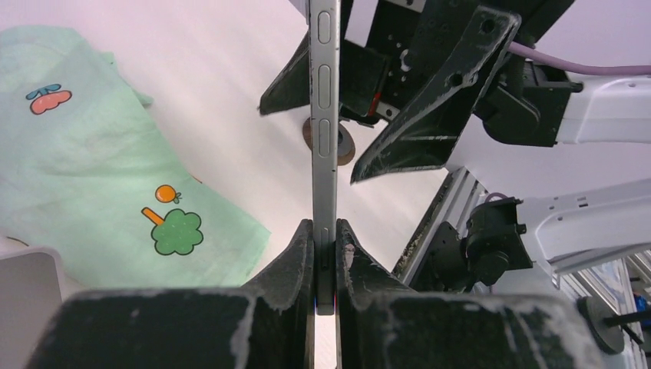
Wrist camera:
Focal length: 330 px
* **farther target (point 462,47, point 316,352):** Point 462,47.
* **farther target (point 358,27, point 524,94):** Point 358,27.
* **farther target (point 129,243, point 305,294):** Point 129,243.
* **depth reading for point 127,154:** 29.8 cm.
